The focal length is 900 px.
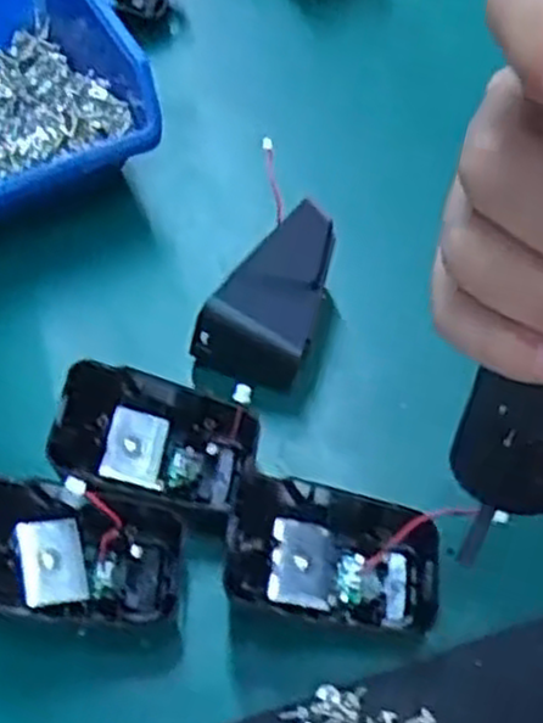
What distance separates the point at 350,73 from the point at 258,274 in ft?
0.550

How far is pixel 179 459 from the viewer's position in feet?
1.038

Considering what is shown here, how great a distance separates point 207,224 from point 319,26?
0.443ft

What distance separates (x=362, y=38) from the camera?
45.7cm

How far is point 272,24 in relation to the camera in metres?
0.464

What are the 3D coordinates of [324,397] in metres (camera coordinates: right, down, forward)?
(0.020, 0.014, 0.346)

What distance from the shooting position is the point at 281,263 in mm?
330

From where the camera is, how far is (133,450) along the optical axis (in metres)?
0.310

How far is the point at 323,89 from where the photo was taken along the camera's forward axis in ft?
1.452

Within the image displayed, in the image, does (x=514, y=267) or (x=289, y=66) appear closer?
(x=514, y=267)

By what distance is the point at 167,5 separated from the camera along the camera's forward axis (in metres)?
0.468

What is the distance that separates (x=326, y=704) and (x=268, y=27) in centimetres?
33.0

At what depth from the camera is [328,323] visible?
1.182 ft

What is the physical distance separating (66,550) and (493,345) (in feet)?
0.529

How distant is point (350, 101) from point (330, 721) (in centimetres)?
28.8

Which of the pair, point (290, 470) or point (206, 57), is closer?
point (290, 470)

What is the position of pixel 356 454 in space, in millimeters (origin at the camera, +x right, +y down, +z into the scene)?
(31, 34, 331)

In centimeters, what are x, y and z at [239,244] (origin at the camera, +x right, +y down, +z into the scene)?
(-1.4, -4.9, 38.8)

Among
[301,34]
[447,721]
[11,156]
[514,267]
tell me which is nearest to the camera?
[514,267]

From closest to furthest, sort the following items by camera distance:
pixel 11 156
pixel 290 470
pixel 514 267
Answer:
pixel 514 267 → pixel 290 470 → pixel 11 156

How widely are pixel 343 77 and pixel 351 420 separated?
19.0 cm

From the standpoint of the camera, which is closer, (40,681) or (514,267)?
(514,267)

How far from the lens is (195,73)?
1.449 feet
